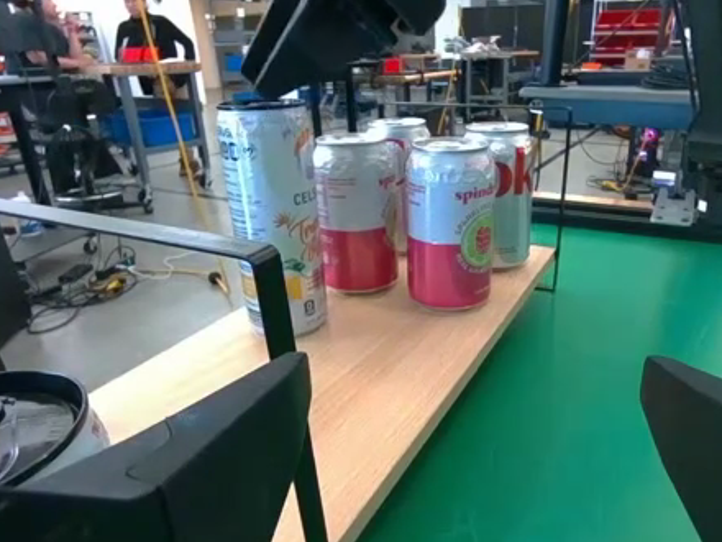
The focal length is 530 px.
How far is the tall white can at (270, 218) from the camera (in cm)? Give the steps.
Real span ≈ 5.5 cm
Endpoints: (231, 222), (318, 214)
Span in the image = √((318 - 231)² + (222 - 214)²) = 87 px
Distance from the camera = focal length · real span / span in the image = 530 · 5.5 / 87 = 33.5 cm
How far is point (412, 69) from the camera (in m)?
4.247
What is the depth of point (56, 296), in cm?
232.0
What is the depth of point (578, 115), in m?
1.049
